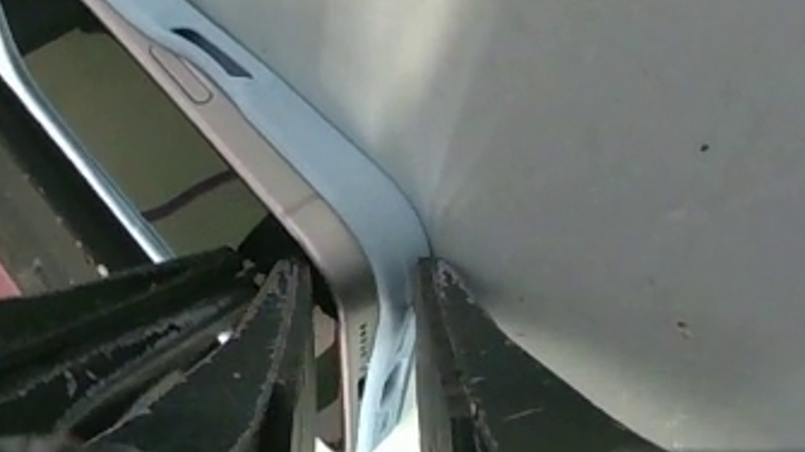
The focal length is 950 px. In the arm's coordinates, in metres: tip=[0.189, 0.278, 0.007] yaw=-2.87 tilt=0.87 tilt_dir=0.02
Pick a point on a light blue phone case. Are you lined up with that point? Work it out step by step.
Light blue phone case: pixel (344, 169)
Where the gripper would land if lowered vertically: (367, 250)
Gap right in the picture: about -0.009 m
Gap up in the picture: about 0.009 m
Picture right, in the arm's axes = (cos(yaw), sin(yaw)) = (cos(-2.87), sin(-2.87)) = (-0.963, -0.268)
Picture up, in the arm's axes = (-sin(yaw), cos(yaw)) = (0.268, -0.963)
Move = gap right * picture right + gap up * picture up = -0.009 * (-0.963, -0.268) + 0.009 * (0.268, -0.963) = (0.011, -0.006) m
Goal = tip + move = (0.189, 0.278) + (0.011, -0.006) = (0.200, 0.272) m
Distance to move = sqrt(0.011^2 + (-0.006)^2) = 0.013 m
Lined up (within 0.02 m)? 0.013 < 0.02, so yes
